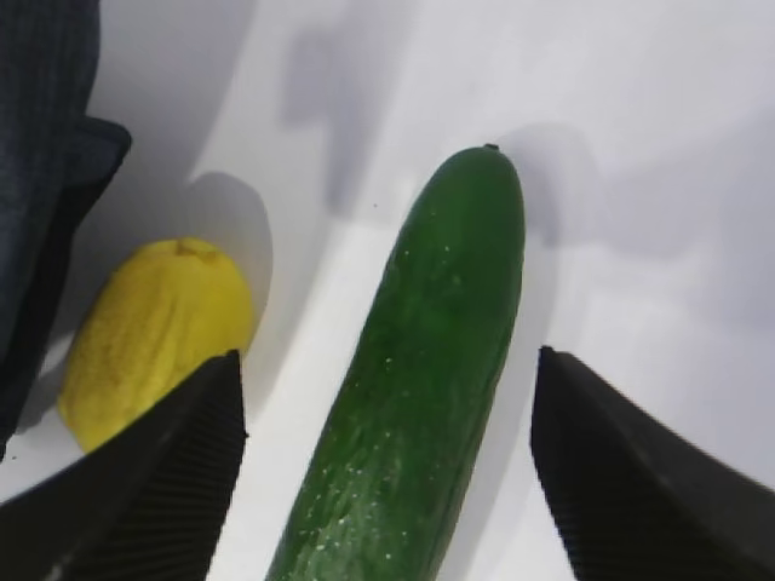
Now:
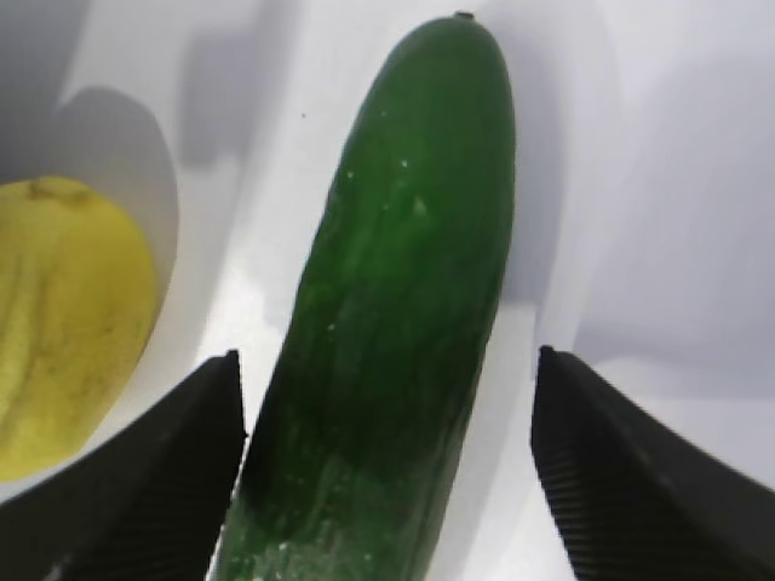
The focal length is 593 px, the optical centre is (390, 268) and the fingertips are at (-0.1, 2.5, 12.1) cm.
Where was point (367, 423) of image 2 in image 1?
[411, 426]
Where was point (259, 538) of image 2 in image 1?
[323, 515]
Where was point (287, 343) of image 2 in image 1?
[353, 367]
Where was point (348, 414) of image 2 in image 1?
[398, 419]
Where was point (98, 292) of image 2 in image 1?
[219, 326]
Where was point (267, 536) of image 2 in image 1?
[329, 514]
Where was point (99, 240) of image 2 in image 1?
[223, 287]
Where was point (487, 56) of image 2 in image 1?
[505, 176]
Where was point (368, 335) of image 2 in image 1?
[416, 367]
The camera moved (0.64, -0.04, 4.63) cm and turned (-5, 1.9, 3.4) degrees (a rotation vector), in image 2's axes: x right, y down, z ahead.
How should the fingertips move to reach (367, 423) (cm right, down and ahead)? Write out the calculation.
Same point in image 1: (411, 426)
Lens distortion: small
Without the rotation = (411, 426) rotated by (5, -1.9, -3.4) degrees = (399, 371)
Shift in y = 371 − 423 = -52 px
Pixels from centre = 371 − 268 = 103 px
Depth = (focal length × move down − pixels from centre × move ahead) ÷ shift = (593 × (-0.04) − 103 × 4.63) ÷ (-52) = (-23.72 − 476.89) ÷ (-52) = -500.61 ÷ (-52) = 9.6 cm
Right of the camera = (x − centre x) × depth ÷ focal length = (367 − 390) × 9.6 ÷ 593 = -0.4 cm
Down from the camera = (y − centre y) × depth ÷ focal length = (423 − 268) × 9.6 ÷ 593 = 2.5 cm
From the fingertips = (right, down, depth) − fingertips = (-0.4, 2.5, 9.6) − (-0.1, 2.5, 12.1) = (-0.3, 0.0, -2.5) cm
If I closed now, would that point be between the fingertips? maybe
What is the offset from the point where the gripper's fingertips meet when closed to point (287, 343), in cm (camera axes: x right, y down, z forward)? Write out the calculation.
Same point in image 1: (353, 367)
Lens distortion: small
Without the rotation = (353, 367) rotated by (5, -1.9, -3.4) degrees = (338, 317)
Shift in x = 338 − 287 = 51 px
Pixels from centre = 338 − 390 = -52 px
Depth = (focal length × move right − pixels from centre × move ahead) ÷ shift = (593 × 0.64 − (-52) × 4.63) ÷ 51 = (379.52 − (-240.76)) ÷ 51 = 620.28 ÷ 51 = 12.2 cm
Right of the camera = (x − centre x) × depth ÷ focal length = (287 − 390) × 12.2 ÷ 593 = -2.1 cm
Down from the camera = (y − centre y) × depth ÷ focal length = (343 − 268) × 12.2 ÷ 593 = 1.5 cm
From the fingertips = (right, down, depth) − fingertips = (-2.1, 1.5, 12.2) − (-0.1, 2.5, 12.1) = (-2.0, -1.0, 0.1) cm
If I closed now, would that point be between the fingertips? maybe
